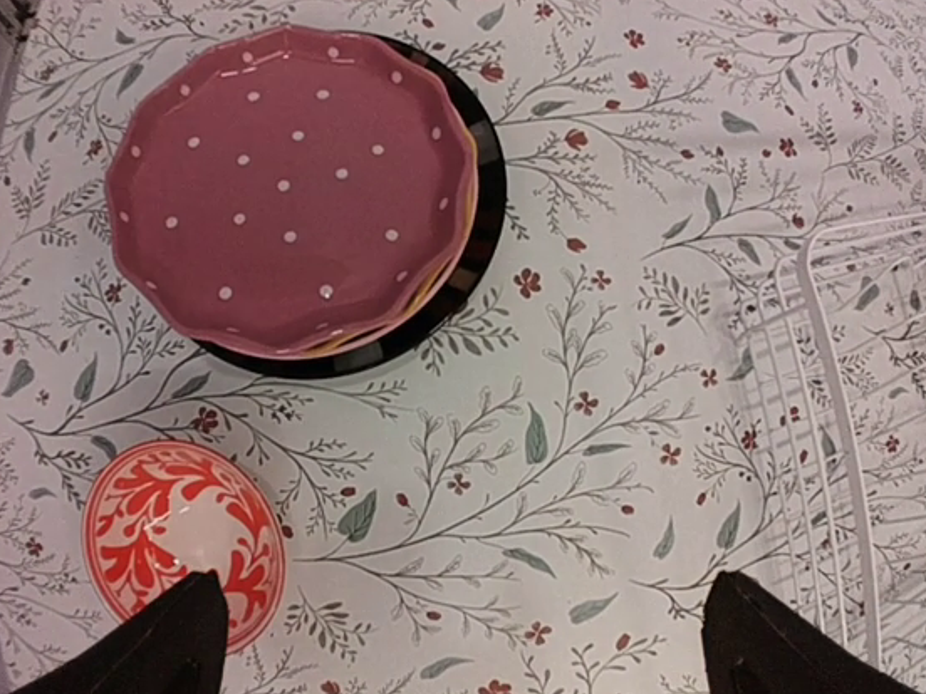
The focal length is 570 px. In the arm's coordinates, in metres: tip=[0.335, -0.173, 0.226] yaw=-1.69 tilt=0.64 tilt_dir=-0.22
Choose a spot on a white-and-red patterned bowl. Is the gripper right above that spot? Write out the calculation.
White-and-red patterned bowl: at (171, 510)
Where the gripper would land: (436, 489)
Error right in the picture ≈ -0.151 m
Error up in the picture ≈ -0.017 m
Picture right, in the arm's axes = (cos(yaw), sin(yaw)) = (cos(-1.69), sin(-1.69)) = (-0.119, -0.993)
Picture up, in the arm's axes = (-sin(yaw), cos(yaw)) = (0.993, -0.119)
Move = error right × picture right + error up × picture up = -0.151 × (-0.119, -0.993) + (-0.017) × (0.993, -0.119) = (0.001, 0.152) m
Goal = tip + move = (0.335, -0.173) + (0.001, 0.152) = (0.336, -0.021) m
Length of the move = √(0.001² + 0.152²) = 0.152 m
Lined up (within 0.02 m)? 0.152 ≥ 0.02, so no
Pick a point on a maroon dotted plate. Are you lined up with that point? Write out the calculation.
Maroon dotted plate: at (291, 183)
Where the gripper would land: (436, 489)
Error right in the picture ≈ -0.079 m
Error up in the picture ≈ 0.160 m
Picture right, in the arm's axes = (cos(yaw), sin(yaw)) = (cos(-1.69), sin(-1.69)) = (-0.119, -0.993)
Picture up, in the arm's axes = (-sin(yaw), cos(yaw)) = (0.993, -0.119)
Move = error right × picture right + error up × picture up = -0.079 × (-0.119, -0.993) + 0.160 × (0.993, -0.119) = (0.168, 0.059) m
Goal = tip + move = (0.335, -0.173) + (0.168, 0.059) = (0.503, -0.114) m
Length of the move = √(0.168² + 0.059²) = 0.178 m
Lined up (within 0.02 m)? 0.178 ≥ 0.02, so no
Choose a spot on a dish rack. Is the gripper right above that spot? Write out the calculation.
Dish rack: at (879, 401)
Where the gripper would land: (436, 489)
Error right in the picture ≈ 0.320 m
Error up in the picture ≈ 0.040 m
Picture right, in the arm's axes = (cos(yaw), sin(yaw)) = (cos(-1.69), sin(-1.69)) = (-0.119, -0.993)
Picture up, in the arm's axes = (-sin(yaw), cos(yaw)) = (0.993, -0.119)
Move = error right × picture right + error up × picture up = 0.320 × (-0.119, -0.993) + 0.040 × (0.993, -0.119) = (0.002, -0.323) m
Goal = tip + move = (0.335, -0.173) + (0.002, -0.323) = (0.337, -0.496) m
Length of the move = √(0.002² + (-0.323)²) = 0.323 m
Lined up (within 0.02 m)? 0.323 ≥ 0.02, so no
